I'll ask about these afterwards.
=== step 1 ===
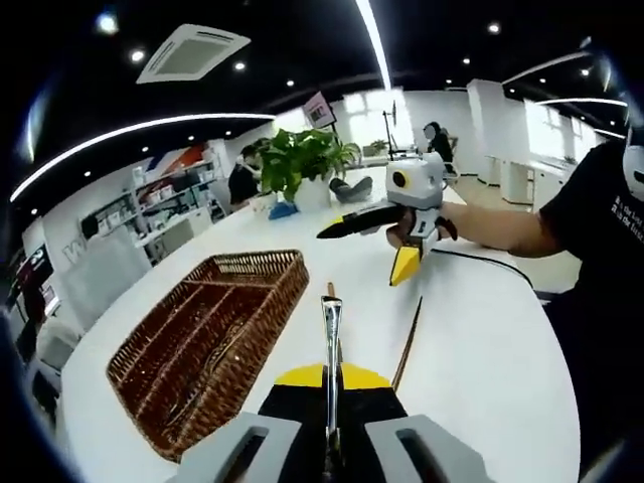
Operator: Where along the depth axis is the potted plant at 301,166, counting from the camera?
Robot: about 63.4 cm
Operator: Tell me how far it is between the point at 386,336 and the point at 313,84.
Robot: about 451.8 cm
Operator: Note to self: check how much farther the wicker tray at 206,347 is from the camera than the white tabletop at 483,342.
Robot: about 5.1 cm
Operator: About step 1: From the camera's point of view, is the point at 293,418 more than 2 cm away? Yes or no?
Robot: yes
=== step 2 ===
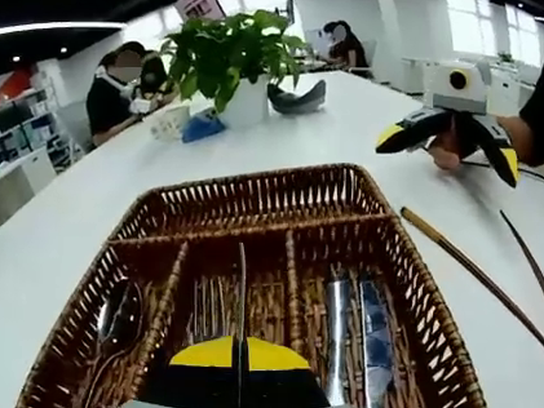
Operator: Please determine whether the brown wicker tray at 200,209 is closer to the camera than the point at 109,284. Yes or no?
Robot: no
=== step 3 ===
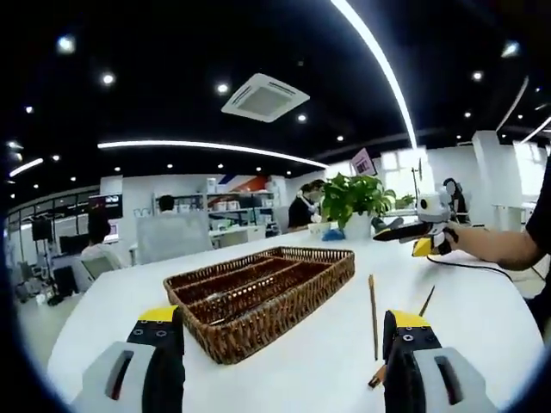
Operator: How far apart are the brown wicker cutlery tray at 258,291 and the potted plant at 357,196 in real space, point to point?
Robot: about 61.1 cm
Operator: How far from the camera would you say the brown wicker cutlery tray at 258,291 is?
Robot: about 28.3 cm
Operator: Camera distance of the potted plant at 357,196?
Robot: about 72.9 cm
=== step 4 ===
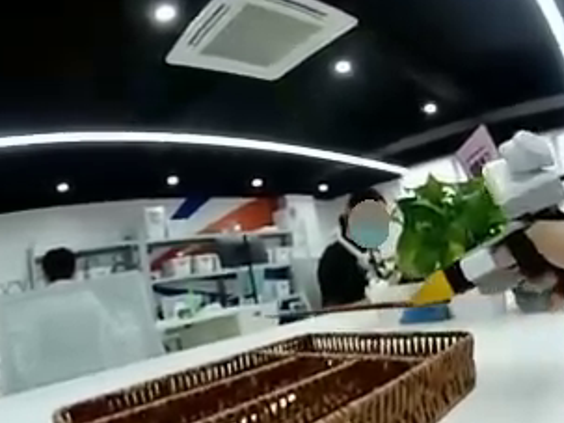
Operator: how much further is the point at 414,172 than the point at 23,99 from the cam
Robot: about 255.8 cm
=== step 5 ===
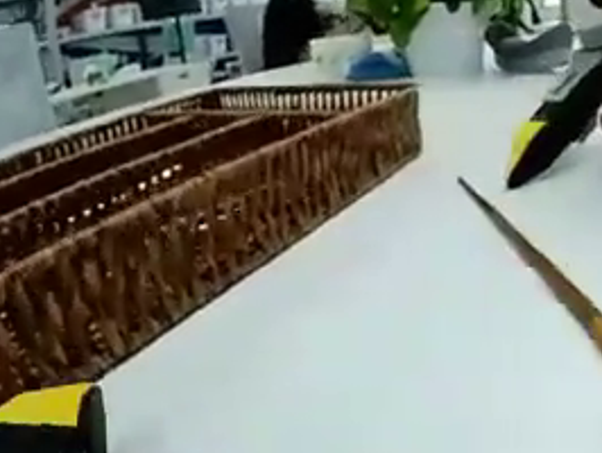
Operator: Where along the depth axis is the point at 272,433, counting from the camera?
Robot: about 12.7 cm
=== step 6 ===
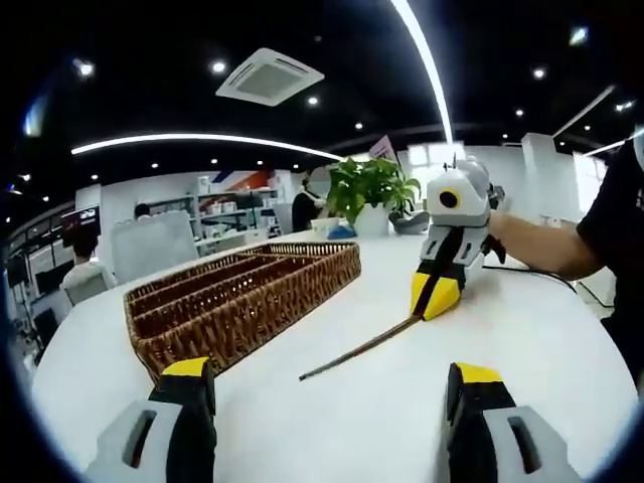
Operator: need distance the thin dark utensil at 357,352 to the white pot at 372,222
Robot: about 65.4 cm
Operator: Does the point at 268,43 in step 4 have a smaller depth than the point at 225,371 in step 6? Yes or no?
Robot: no
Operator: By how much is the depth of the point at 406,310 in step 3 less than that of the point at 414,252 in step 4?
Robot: 57.5 cm
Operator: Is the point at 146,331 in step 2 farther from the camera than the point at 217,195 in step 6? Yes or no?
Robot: no
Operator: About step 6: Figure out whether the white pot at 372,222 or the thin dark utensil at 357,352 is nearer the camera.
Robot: the thin dark utensil
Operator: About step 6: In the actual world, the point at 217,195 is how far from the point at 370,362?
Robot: about 410.6 cm
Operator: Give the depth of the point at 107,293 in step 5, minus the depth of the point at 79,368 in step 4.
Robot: -68.2 cm
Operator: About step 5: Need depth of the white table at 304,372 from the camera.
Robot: about 15.0 cm
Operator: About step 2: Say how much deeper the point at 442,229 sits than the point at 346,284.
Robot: about 4.1 cm
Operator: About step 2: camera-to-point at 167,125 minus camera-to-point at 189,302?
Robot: about 49.1 cm
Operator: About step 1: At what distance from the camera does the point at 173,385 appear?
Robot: about 16.2 cm
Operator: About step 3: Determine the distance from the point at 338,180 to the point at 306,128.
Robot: about 297.0 cm
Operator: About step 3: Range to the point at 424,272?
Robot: about 28.6 cm
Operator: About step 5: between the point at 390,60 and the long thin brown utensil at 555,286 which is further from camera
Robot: the point at 390,60
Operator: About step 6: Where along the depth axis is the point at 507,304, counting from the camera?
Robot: about 17.5 cm
